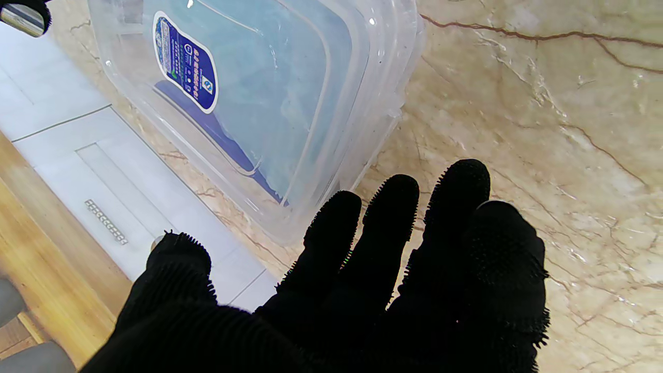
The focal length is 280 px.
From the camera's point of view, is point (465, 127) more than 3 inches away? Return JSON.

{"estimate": true}

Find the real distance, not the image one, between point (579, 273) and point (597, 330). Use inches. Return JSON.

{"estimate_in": 1.6}

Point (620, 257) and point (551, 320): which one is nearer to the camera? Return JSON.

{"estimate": "point (620, 257)"}

